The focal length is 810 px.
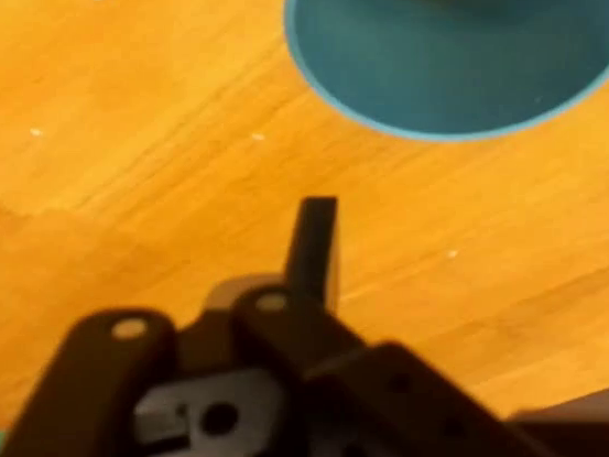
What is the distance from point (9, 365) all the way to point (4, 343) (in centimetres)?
3.0

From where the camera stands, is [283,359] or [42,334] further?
[42,334]

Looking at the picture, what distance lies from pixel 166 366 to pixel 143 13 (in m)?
0.206

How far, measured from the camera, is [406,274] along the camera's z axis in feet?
1.396

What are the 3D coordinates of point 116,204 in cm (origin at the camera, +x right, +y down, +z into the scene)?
(-8.6, -1.2, 38.8)

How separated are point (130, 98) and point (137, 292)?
0.512ft

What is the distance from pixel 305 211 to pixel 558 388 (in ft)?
1.411

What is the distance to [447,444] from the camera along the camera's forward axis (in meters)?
0.083

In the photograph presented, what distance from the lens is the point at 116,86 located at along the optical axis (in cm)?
32.1

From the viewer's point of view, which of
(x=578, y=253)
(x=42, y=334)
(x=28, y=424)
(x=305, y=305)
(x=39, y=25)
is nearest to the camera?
(x=28, y=424)

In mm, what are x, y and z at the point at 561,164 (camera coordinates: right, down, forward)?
(113, -28, 345)

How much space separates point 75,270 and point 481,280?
0.697 ft

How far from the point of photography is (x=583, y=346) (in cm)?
48.0

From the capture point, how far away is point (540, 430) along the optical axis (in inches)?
3.64

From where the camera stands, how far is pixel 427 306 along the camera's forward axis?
451 mm

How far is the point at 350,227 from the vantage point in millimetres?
391

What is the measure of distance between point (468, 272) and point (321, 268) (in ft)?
0.990

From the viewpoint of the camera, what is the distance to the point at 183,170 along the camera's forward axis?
363 mm

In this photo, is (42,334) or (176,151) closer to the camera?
(176,151)

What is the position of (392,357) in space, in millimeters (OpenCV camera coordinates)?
(11, 15, 98)

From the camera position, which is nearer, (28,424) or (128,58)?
(28,424)

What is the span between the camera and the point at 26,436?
9.5cm

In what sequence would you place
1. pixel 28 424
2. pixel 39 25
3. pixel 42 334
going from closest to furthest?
pixel 28 424
pixel 39 25
pixel 42 334
